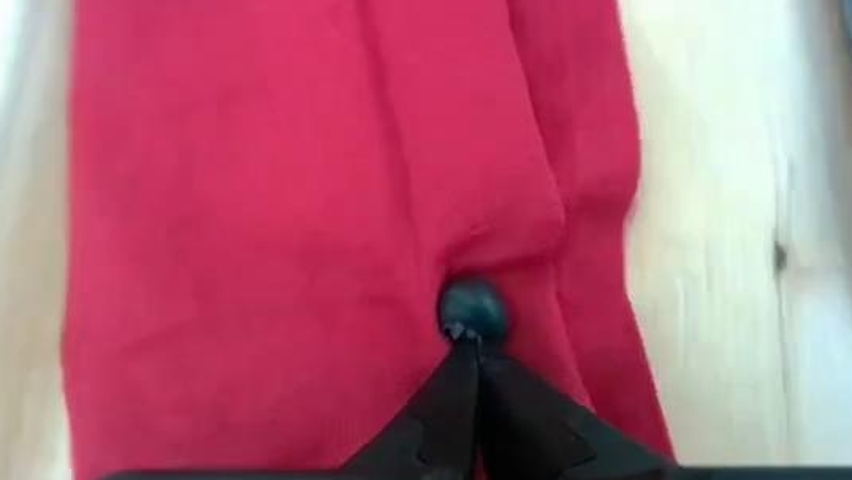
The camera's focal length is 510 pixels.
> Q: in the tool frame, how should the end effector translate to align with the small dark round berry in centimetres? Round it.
Left by 0 centimeters, up by 1 centimeter.
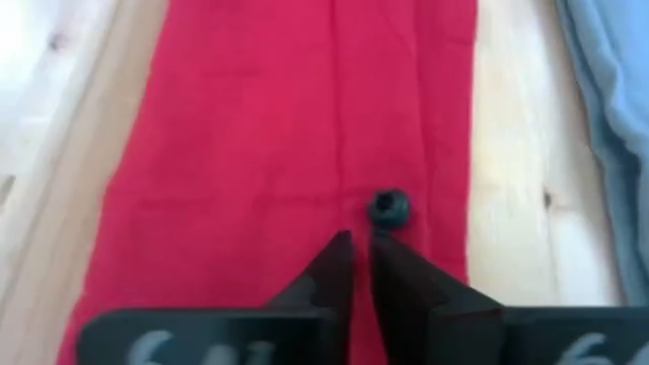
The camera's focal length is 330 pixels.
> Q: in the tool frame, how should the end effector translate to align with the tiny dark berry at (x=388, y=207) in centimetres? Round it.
Right by 1 centimeter, up by 1 centimeter.
